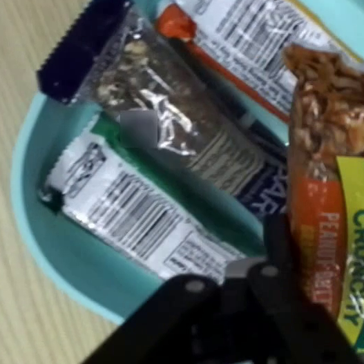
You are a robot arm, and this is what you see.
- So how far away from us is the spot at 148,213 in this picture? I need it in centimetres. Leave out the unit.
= 21.1
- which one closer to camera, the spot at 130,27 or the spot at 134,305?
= spot at 130,27
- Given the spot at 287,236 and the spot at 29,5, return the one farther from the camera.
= spot at 29,5
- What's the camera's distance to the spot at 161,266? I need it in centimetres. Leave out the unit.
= 21.7
